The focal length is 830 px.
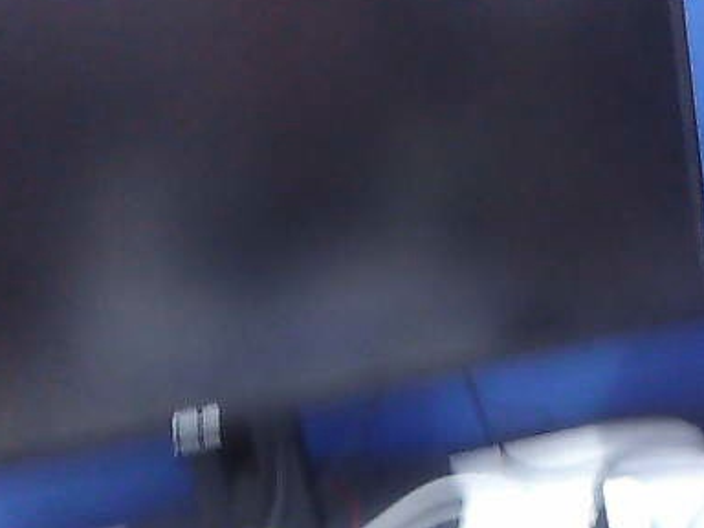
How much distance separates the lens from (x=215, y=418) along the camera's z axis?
50.1 centimetres

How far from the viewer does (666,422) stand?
0.612 m

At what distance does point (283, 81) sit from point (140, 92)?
0.241 feet

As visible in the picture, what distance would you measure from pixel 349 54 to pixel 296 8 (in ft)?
0.110

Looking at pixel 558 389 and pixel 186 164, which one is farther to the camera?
pixel 558 389

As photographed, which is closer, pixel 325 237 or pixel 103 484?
pixel 325 237

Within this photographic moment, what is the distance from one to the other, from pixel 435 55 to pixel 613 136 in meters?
0.101

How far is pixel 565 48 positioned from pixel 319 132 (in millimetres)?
132

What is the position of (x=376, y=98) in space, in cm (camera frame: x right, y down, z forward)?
(1.3, -8.5, 43.1)

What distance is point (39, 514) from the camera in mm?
681

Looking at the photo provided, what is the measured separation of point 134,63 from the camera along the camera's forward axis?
0.438 m

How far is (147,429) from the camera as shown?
50.7 centimetres

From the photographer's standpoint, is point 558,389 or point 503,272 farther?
point 558,389

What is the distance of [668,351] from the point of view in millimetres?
600

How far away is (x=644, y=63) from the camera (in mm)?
413

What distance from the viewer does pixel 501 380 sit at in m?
0.622

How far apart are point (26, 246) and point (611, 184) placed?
0.318m

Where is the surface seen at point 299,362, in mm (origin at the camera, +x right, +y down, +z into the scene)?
(-30, 57, 482)

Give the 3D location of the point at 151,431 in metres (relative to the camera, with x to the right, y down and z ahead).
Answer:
(-0.119, 0.100, 0.507)

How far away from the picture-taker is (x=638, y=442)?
0.593 meters

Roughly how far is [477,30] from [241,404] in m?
0.249
